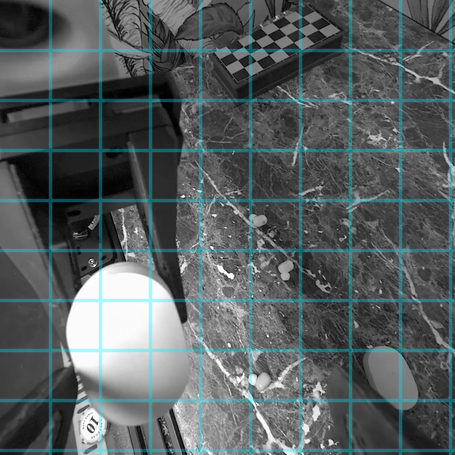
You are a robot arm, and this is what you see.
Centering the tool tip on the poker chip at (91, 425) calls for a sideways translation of 138 mm to the left.
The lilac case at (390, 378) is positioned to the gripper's right.
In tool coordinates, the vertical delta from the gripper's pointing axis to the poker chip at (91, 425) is 264 mm down.
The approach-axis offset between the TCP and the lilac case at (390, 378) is 120 mm.
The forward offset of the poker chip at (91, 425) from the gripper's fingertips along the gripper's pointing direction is 129 mm.
